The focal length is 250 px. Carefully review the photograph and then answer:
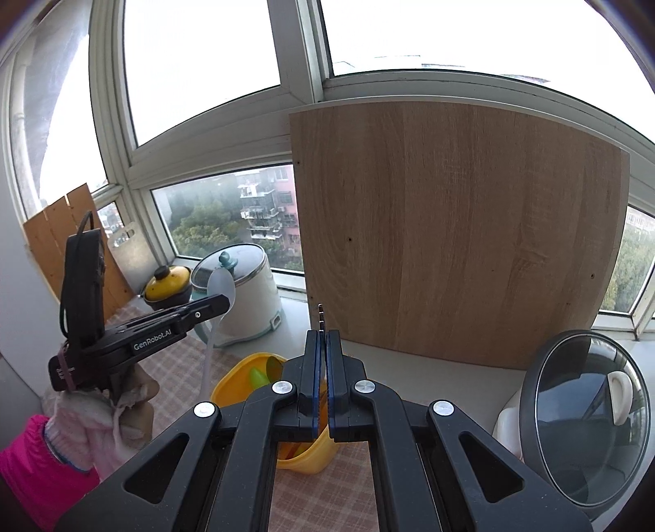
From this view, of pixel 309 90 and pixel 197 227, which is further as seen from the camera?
pixel 197 227

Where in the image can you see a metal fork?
[321, 315]

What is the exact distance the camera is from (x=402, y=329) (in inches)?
16.34

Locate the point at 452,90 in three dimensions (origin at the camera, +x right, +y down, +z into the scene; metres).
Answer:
(0.196, -0.275, 0.269)

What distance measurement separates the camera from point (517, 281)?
287mm

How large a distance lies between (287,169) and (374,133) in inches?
9.33

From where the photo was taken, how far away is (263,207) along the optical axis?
57.4 centimetres

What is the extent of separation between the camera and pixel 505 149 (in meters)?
0.227

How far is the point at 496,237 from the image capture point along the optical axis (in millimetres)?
281

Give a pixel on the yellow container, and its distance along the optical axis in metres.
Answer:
(229, 387), 0.276 metres

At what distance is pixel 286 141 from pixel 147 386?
0.396 m

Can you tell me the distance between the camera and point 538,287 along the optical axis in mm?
273

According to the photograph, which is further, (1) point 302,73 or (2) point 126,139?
(2) point 126,139

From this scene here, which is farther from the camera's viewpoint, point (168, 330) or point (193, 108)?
point (193, 108)

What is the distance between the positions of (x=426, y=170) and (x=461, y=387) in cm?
34.8

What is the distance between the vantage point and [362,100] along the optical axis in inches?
11.32

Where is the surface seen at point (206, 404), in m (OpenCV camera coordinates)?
(-0.038, 0.043, 0.068)

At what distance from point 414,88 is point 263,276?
430mm

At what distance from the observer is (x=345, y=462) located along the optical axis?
0.282 meters
